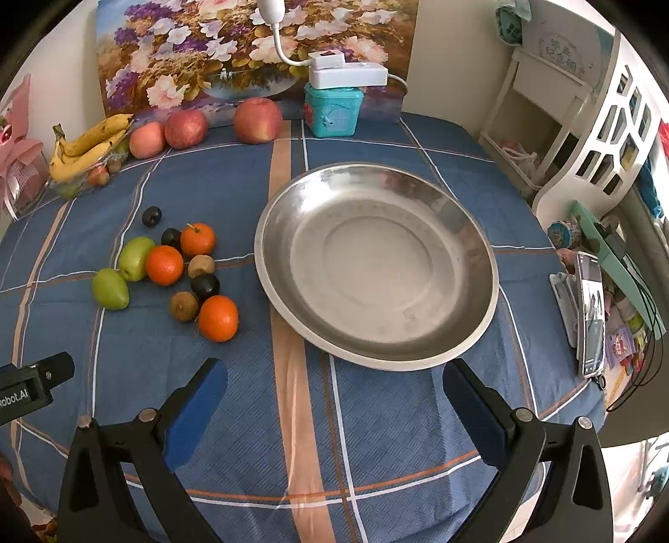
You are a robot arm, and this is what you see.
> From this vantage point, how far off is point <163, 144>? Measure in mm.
307
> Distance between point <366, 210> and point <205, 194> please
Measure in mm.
191
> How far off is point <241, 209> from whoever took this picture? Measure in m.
0.254
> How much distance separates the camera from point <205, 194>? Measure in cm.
26.3
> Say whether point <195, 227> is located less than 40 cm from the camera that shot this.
Yep.
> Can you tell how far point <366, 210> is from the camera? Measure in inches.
10.7
